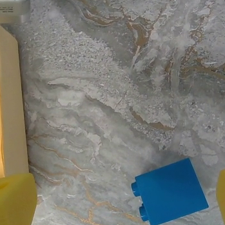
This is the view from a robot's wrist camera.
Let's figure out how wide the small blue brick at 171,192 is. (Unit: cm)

I'd put it at 3.9 centimeters.

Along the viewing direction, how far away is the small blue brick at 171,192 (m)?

It's roughly 0.160 meters from the lens.

